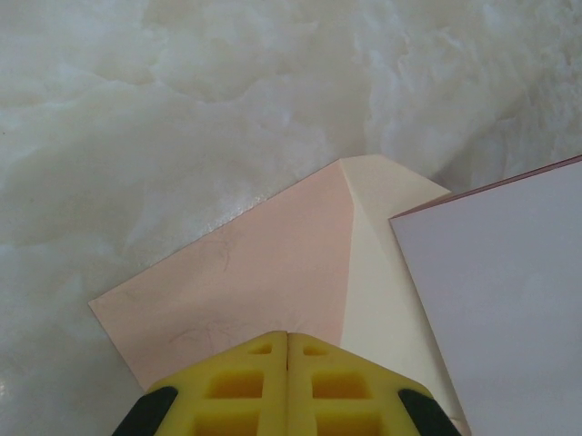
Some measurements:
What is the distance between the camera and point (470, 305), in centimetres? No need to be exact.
Approximately 15 cm.

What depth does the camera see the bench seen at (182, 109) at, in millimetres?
Approximately 132 mm.

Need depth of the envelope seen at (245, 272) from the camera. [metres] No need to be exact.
Approximately 0.14 m.

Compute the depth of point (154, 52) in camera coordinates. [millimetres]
Approximately 130 mm.

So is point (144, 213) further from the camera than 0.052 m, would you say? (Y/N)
Y.

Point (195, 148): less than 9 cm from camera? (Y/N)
N.

